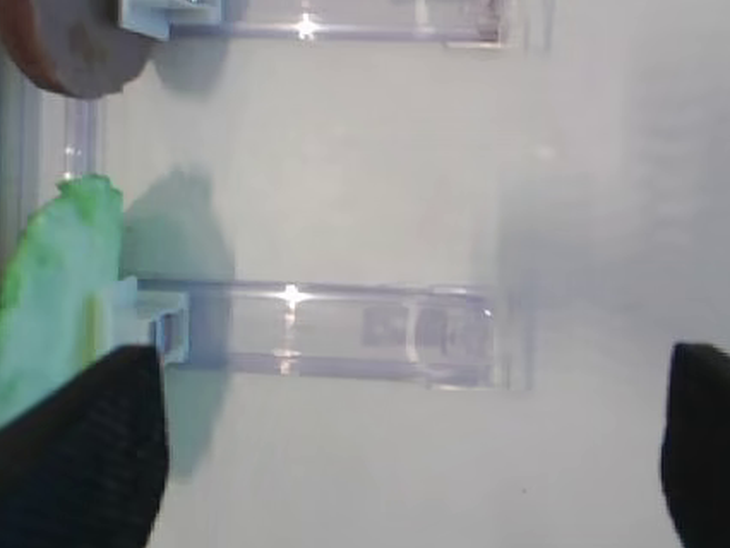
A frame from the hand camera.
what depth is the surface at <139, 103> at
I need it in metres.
I'd say 0.319 metres.
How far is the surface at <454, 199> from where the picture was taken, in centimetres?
Roughly 30.3 centimetres.
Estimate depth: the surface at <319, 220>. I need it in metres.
About 0.313 metres from the camera.
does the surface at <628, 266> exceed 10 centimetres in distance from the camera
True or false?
true
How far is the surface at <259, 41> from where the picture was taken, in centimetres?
Approximately 30.7 centimetres.
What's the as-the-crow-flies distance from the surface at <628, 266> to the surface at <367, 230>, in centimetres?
About 9.5 centimetres apart.
